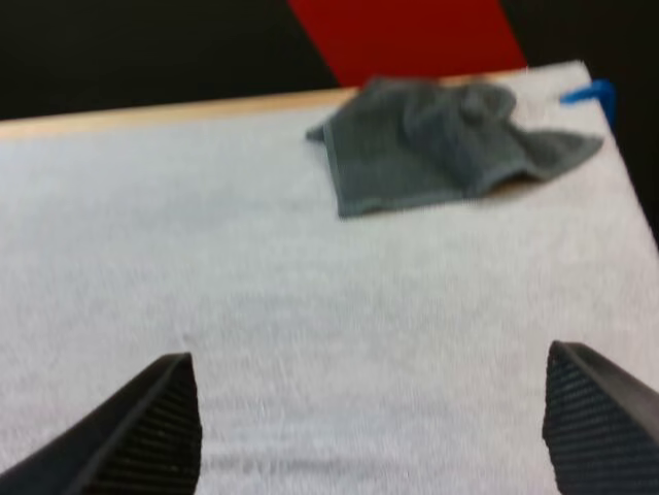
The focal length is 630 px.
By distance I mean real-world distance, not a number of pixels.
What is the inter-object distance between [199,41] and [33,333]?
0.564 metres

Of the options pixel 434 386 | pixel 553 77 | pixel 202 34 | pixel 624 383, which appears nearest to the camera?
pixel 624 383

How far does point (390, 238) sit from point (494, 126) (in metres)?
0.148

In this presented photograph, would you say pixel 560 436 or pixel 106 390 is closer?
pixel 560 436

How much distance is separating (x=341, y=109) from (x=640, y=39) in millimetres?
444

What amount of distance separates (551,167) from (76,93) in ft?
2.584

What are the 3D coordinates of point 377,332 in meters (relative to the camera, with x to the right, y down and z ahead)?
(0.030, 0.055, 0.459)

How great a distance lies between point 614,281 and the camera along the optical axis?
0.459 metres

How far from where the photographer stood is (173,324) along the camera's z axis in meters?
0.501

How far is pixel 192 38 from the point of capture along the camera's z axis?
0.932 metres

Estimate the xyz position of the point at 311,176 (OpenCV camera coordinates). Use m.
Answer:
(-0.025, -0.080, 0.621)

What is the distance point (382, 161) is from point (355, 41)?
0.356 meters

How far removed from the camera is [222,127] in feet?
2.373

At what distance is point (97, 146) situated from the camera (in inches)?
29.03

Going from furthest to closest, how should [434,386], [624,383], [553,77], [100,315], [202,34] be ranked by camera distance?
[202,34] → [553,77] → [100,315] → [434,386] → [624,383]

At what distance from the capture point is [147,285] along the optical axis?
1.780 feet

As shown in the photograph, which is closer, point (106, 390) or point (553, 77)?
point (106, 390)

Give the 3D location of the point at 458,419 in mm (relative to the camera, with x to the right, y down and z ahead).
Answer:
(77, 102, 396)

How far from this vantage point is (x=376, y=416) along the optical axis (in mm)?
407

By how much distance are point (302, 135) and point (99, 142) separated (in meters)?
0.251

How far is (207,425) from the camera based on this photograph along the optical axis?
0.424 metres

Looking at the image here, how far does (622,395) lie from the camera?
0.089 m

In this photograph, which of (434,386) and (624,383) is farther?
(434,386)
